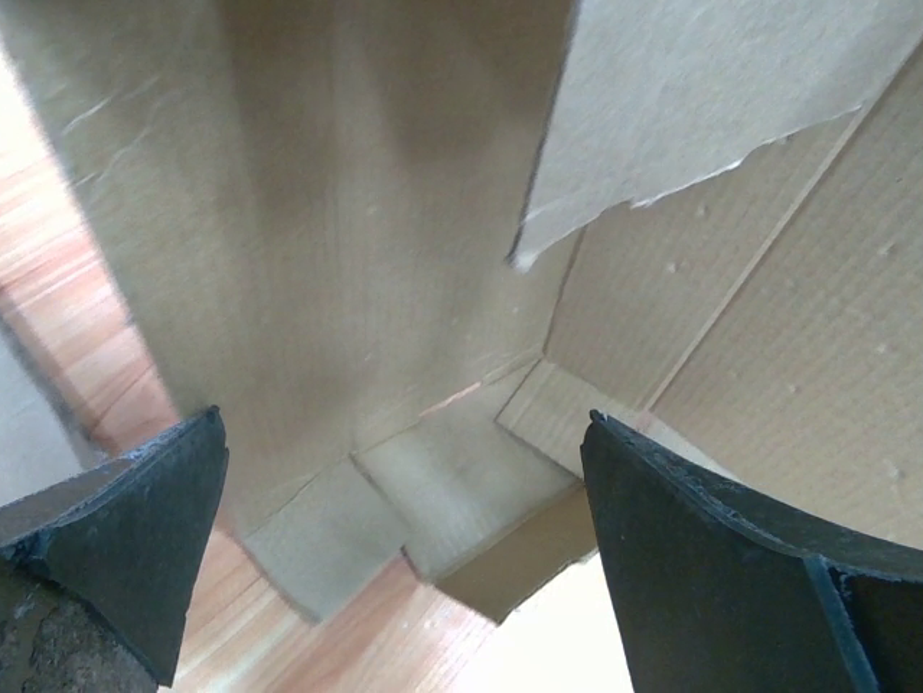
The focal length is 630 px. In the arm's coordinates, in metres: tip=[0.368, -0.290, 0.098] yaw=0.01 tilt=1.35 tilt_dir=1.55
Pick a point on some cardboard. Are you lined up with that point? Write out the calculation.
Cardboard: pixel (698, 78)
Spot straight below the gripper: (368, 503)
Error right in the image ≈ 0.026 m
Error up in the image ≈ 0.020 m
Image right, in the arm's axes = (cos(yaw), sin(yaw)) = (cos(0.01), sin(0.01)) = (1.000, 0.010)
Image up, in the arm's axes = (-sin(yaw), cos(yaw)) = (-0.010, 1.000)
Move = error right × image right + error up × image up = 0.026 × (1.000, 0.010) + 0.020 × (-0.010, 1.000) = (0.026, 0.020) m
Goal = tip + move = (0.368, -0.290) + (0.026, 0.020) = (0.394, -0.270) m
Distance to move = √(0.026² + 0.020²) = 0.033 m
Lined up (within 0.02 m)? 0.033 ≥ 0.02, so no
